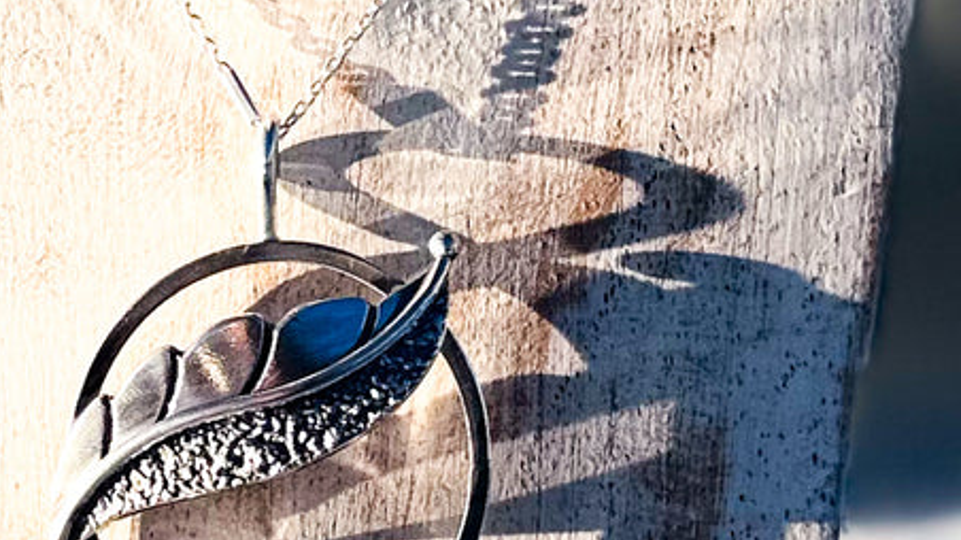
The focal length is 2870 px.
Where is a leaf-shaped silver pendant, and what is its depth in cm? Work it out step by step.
Pixel: (249, 402)
Edges: (54, 502), (447, 305)
Apparent size = √((447 − 54)² + (502 − 305)²) = 440 px
True size ≈ 4.3 cm
Depth = focal length × true size ÷ apparent size = 2870 × 4.3 ÷ 440 = 28.0 cm
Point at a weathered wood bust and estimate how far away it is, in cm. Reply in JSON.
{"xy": [555, 92], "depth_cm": 29.9}
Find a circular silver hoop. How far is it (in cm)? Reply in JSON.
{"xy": [371, 288], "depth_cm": 28.8}
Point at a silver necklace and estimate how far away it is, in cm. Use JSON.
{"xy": [273, 343], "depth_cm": 28.0}
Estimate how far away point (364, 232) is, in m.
0.298
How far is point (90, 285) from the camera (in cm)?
29.9
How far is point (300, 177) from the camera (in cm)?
29.7
